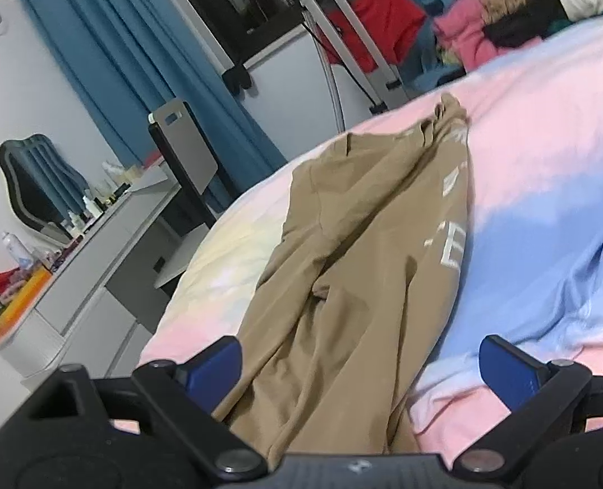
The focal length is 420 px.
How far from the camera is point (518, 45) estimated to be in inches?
38.26

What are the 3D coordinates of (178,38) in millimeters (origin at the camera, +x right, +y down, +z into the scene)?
(-552, -873, 1586)

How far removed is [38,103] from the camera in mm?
1651

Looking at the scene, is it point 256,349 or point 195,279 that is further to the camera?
point 195,279

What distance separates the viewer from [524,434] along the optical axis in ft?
0.189

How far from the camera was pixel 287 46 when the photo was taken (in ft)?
5.314

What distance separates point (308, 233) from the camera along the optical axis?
47.8cm

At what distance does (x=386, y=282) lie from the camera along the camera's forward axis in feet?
1.084

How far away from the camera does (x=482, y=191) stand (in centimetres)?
36.8

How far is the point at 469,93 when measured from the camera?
20.61 inches

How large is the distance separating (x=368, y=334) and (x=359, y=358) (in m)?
0.020

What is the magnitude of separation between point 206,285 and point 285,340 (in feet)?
0.815

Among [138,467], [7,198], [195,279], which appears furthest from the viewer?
[7,198]

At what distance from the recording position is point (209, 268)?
2.074ft

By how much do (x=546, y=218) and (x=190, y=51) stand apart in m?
1.689

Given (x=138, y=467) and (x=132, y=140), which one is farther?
(x=132, y=140)

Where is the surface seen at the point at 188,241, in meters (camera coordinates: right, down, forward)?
(-0.490, -0.012, 1.769)

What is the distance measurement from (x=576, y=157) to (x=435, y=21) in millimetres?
1141

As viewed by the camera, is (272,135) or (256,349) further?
(272,135)

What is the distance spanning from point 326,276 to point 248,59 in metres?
1.568

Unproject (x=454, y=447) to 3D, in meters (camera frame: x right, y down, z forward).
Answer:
(0.087, 0.121, 0.214)

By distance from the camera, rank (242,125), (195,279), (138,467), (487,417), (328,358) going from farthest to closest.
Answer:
(242,125) > (195,279) > (328,358) > (487,417) > (138,467)

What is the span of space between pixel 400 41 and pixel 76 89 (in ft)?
5.396
